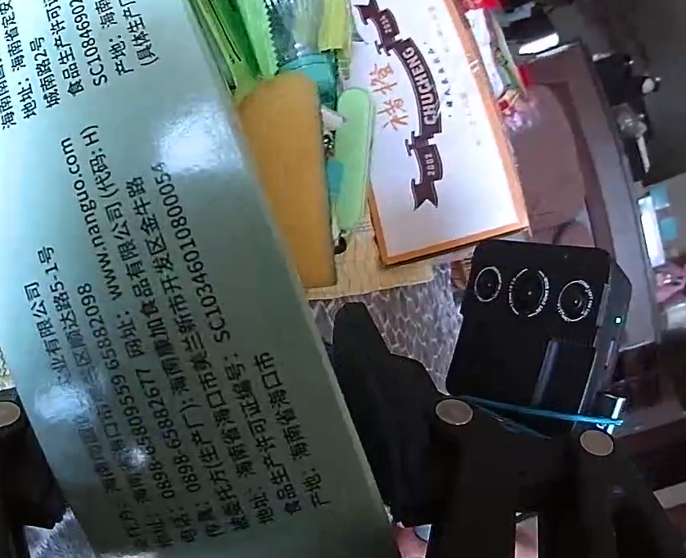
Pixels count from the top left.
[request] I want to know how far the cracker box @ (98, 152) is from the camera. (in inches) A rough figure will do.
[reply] 3
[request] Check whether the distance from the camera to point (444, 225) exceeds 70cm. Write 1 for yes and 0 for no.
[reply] 0
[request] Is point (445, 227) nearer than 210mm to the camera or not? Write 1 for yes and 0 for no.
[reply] 0
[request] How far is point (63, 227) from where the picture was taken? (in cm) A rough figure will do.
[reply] 7
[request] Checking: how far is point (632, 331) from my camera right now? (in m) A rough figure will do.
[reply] 2.18
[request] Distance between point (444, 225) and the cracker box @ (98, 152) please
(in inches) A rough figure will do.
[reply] 18
